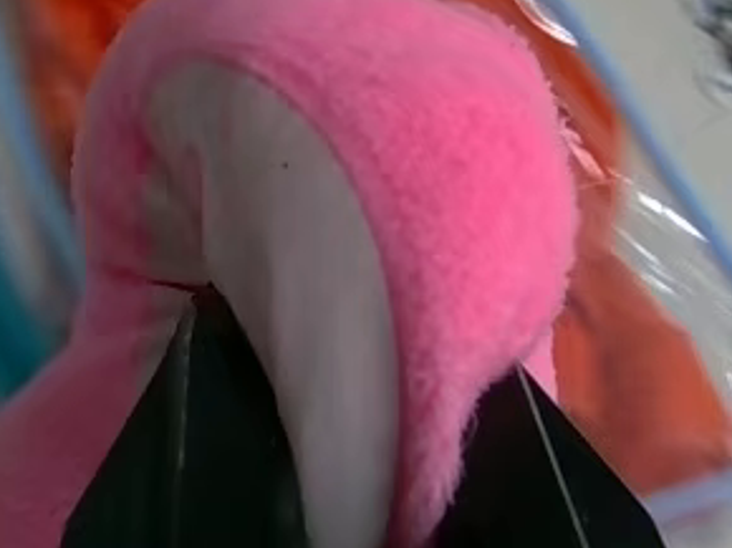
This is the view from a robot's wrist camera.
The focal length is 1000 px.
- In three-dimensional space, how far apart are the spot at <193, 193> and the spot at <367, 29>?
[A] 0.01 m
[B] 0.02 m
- B
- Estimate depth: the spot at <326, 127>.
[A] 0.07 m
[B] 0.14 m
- A
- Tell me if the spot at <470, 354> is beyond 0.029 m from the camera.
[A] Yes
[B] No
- A
